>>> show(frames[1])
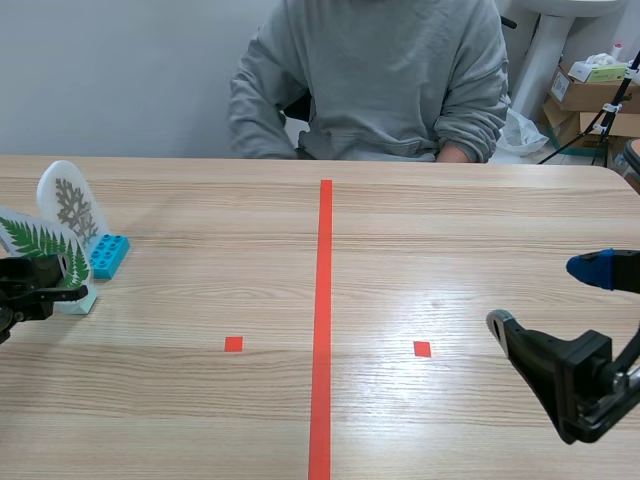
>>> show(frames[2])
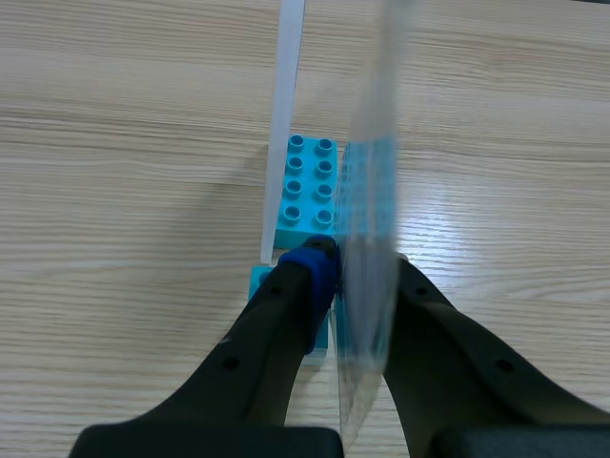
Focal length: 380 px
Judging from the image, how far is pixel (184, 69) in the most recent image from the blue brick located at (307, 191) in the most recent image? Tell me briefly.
Best guess: 145 mm.
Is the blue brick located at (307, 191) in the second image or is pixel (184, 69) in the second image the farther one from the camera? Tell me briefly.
Pixel (184, 69) in the second image lies farther out.
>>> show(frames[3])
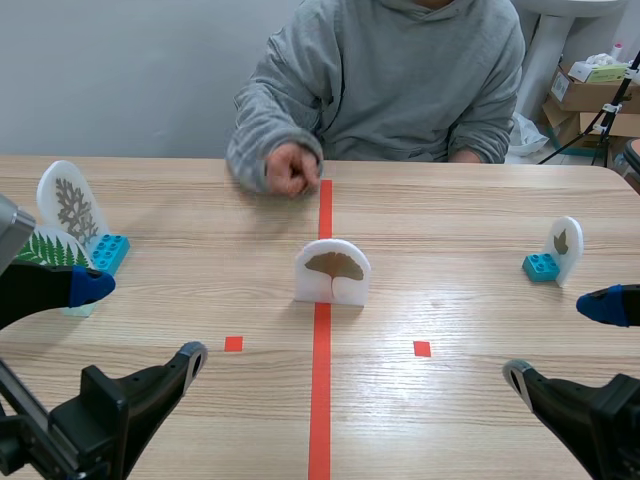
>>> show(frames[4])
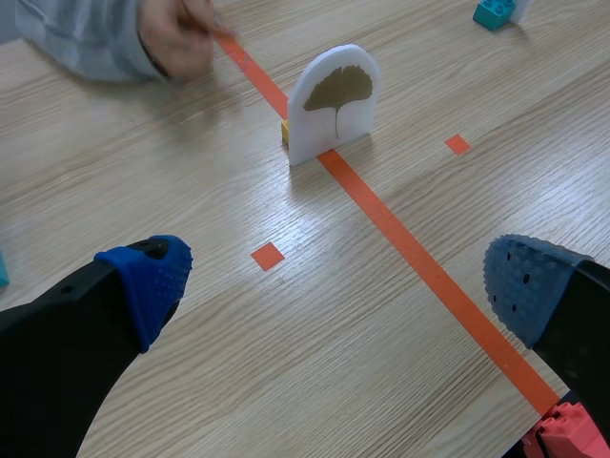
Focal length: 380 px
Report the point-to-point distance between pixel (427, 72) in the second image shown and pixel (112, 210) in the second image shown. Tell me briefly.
About 240 mm.
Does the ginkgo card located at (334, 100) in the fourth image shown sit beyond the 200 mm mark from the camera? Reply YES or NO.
YES
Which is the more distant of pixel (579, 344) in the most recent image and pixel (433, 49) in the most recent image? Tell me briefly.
I'd go with pixel (433, 49) in the most recent image.
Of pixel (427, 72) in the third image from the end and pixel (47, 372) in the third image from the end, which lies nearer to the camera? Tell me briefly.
Pixel (47, 372) in the third image from the end is in front.
